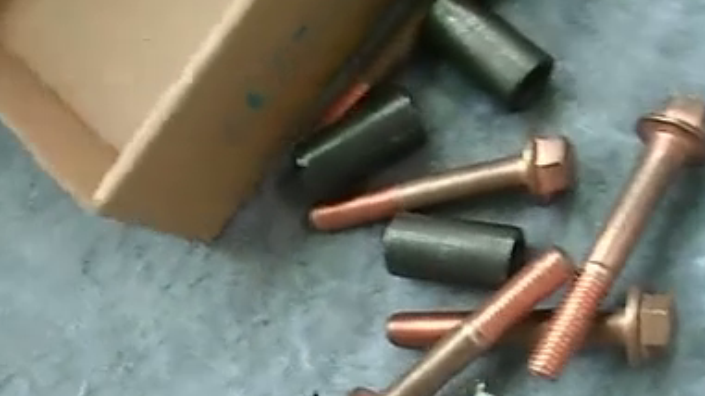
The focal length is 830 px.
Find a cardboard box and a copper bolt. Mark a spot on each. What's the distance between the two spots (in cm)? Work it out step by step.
Cardboard box: pixel (150, 8), depth ≈ 28.1 cm
Copper bolt: pixel (676, 134), depth ≈ 19.6 cm
Offset across the image ≈ 15.6 cm
Depth offset = 28.1 - 19.6 = 8.5 cm
Total distance = √(offset across the image² + depth offset²) = √(15.6² + 8.5²) = 17.8 cm
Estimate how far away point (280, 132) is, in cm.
24.6
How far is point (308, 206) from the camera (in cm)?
25.0
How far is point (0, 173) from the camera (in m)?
0.30
